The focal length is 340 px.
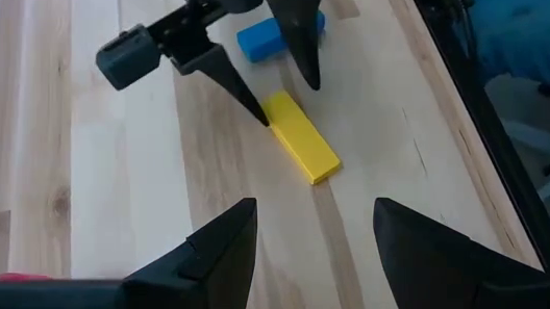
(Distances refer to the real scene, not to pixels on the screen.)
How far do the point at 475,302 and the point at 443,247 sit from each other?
0.016 m

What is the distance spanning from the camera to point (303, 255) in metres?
0.233

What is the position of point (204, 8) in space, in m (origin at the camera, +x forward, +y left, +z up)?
(0.201, 0.042, 0.086)

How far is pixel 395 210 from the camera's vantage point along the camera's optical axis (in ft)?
0.309

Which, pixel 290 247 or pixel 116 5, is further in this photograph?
pixel 116 5

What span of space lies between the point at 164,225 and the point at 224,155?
6.7 centimetres

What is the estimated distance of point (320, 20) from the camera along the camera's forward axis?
11.40 inches

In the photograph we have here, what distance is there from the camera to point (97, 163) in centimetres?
26.4

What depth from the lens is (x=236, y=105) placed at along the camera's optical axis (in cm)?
27.9

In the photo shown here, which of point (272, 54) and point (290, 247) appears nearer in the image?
point (290, 247)

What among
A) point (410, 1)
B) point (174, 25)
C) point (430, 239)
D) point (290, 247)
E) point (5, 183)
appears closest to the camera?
point (430, 239)

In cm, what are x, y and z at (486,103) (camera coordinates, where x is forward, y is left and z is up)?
(27.0, -17.3, 4.2)

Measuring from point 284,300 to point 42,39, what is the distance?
1.019 feet

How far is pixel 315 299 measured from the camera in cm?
22.3

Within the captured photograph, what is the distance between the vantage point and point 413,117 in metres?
0.269

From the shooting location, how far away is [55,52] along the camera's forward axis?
0.305 m

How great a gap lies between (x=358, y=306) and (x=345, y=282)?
0.056ft
